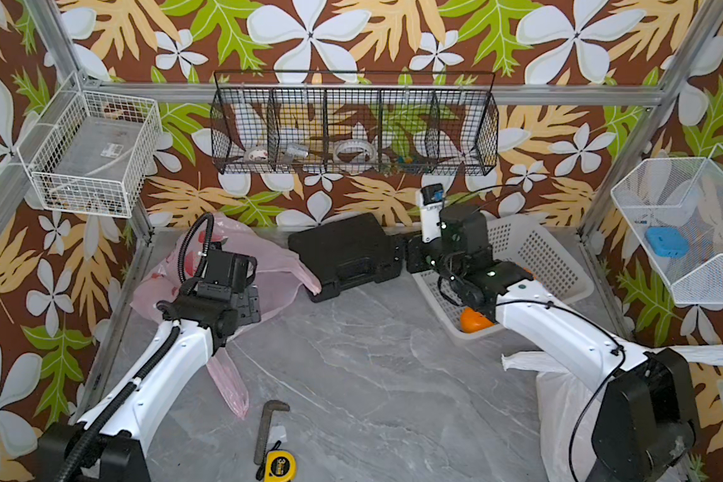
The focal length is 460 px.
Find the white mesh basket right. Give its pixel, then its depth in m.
(711, 237), 0.834 m
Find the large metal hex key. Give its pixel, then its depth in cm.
(269, 407), 91.4 cm
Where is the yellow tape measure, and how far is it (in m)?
(280, 469), 0.823 m
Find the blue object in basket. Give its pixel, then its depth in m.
(666, 241), 0.842 m
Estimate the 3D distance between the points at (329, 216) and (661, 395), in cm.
88.4
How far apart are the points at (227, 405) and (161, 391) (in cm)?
42.3
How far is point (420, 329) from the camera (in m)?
1.04
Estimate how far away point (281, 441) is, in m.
0.88
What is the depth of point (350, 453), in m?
0.87
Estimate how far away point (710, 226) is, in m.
0.84
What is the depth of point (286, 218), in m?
1.24
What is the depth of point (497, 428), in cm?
90.0
